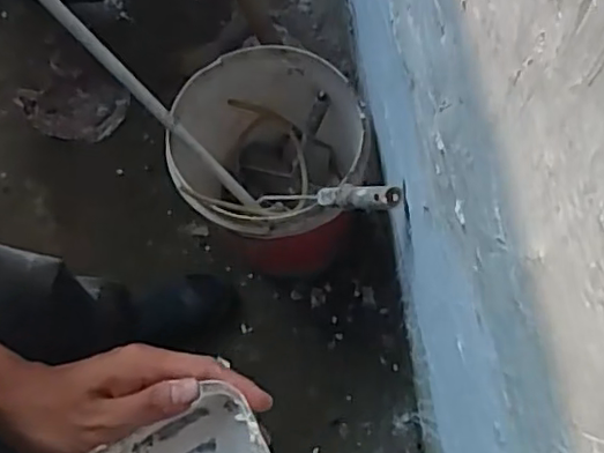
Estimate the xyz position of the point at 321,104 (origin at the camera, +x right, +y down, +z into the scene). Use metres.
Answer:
(0.037, -0.218, 1.179)

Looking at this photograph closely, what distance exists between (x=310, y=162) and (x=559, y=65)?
113.6cm

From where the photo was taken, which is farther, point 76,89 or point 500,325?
point 76,89

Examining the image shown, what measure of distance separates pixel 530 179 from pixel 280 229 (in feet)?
2.353

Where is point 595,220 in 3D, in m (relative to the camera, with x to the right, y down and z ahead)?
(0.108, -0.002, 0.238)

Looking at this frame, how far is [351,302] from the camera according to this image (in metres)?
1.367

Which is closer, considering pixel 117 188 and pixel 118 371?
pixel 118 371

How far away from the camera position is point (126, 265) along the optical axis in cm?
143.7

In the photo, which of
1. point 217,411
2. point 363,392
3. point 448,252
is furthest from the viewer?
point 363,392

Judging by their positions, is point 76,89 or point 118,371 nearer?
point 118,371

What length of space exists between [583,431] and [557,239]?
0.090 m

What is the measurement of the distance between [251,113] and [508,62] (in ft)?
3.272

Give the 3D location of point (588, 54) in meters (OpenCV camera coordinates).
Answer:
(0.099, -0.059, 0.219)

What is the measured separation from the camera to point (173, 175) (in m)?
1.034

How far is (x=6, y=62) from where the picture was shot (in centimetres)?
157.8

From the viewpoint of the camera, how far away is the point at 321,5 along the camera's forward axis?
154.2 centimetres

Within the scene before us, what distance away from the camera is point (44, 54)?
1575 mm

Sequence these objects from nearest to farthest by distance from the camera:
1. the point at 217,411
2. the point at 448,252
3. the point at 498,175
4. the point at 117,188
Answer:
the point at 498,175
the point at 217,411
the point at 448,252
the point at 117,188

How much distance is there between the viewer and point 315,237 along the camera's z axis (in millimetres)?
1367

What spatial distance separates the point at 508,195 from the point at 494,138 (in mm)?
33

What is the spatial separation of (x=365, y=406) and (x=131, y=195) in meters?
0.662

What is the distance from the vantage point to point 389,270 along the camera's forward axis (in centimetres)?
134.0

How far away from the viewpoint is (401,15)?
62.0 cm
